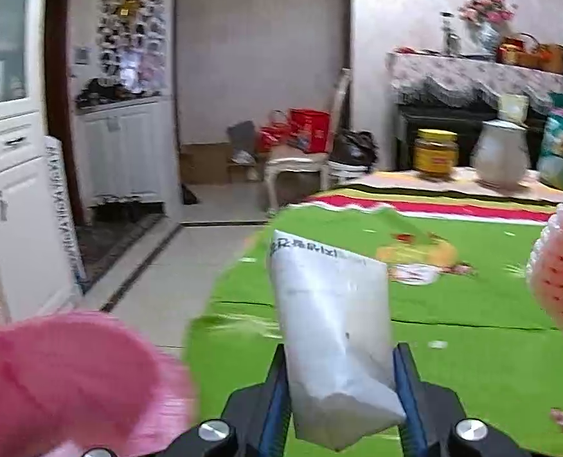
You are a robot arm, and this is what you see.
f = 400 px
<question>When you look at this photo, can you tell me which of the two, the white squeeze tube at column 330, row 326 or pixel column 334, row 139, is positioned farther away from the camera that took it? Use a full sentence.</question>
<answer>Of the white squeeze tube at column 330, row 326 and pixel column 334, row 139, the one with the larger depth is pixel column 334, row 139.</answer>
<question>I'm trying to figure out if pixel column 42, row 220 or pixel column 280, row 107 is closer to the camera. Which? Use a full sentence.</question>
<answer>Of pixel column 42, row 220 and pixel column 280, row 107, the camera is closer to pixel column 42, row 220.</answer>
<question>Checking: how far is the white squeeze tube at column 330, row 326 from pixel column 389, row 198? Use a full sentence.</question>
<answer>Measured point to point, the white squeeze tube at column 330, row 326 and pixel column 389, row 198 are 0.62 m apart.</answer>
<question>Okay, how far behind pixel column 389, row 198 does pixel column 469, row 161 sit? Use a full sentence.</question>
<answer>Seen from the camera, pixel column 469, row 161 lies further off than pixel column 389, row 198 by about 1.55 m.</answer>
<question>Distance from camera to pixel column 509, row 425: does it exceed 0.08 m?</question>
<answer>Yes</answer>
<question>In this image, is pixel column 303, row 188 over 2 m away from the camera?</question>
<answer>Yes</answer>
